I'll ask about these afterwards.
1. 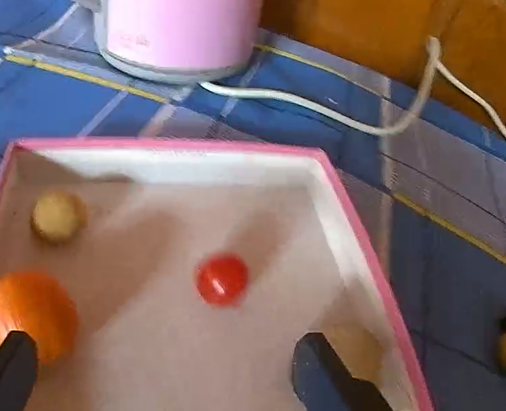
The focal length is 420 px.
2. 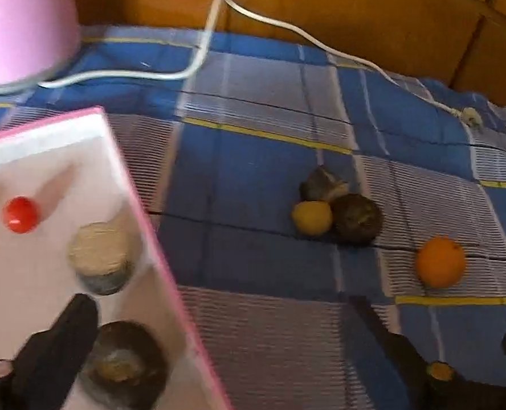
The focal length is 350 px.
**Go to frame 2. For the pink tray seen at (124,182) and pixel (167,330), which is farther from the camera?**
the pink tray seen at (124,182)

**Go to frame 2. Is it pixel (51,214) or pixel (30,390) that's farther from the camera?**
pixel (51,214)

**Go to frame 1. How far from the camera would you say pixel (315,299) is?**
0.214 m

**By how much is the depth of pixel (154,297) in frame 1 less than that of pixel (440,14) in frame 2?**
0.232 m

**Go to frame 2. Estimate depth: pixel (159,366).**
0.146 m

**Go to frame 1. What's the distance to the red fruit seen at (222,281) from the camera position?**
0.185 m

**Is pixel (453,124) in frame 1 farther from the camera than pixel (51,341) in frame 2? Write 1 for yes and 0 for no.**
1

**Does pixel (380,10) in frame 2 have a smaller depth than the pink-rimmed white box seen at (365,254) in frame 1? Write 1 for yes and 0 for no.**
0

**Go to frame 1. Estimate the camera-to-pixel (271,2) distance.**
0.451 m

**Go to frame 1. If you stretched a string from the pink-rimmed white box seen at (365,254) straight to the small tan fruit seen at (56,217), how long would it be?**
0.156 m

